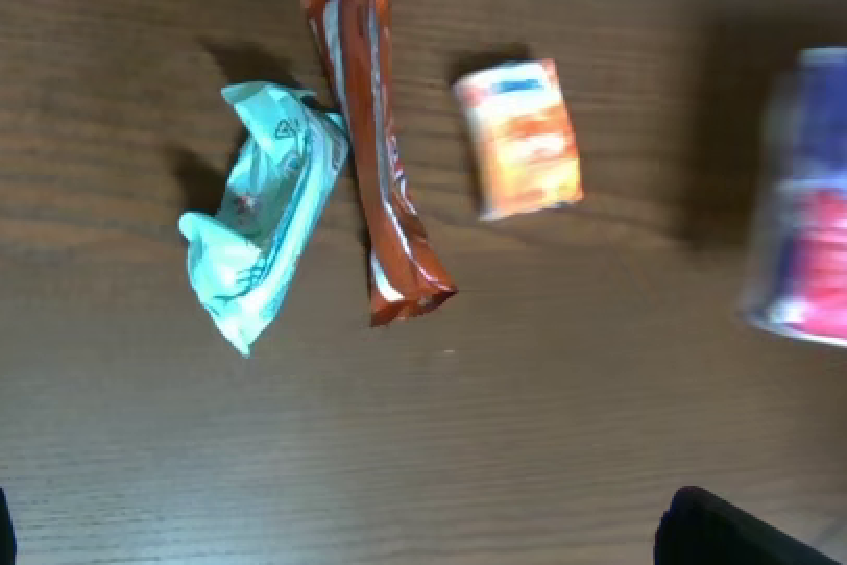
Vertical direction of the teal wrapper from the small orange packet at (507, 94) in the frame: down
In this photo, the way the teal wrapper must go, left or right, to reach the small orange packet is right.
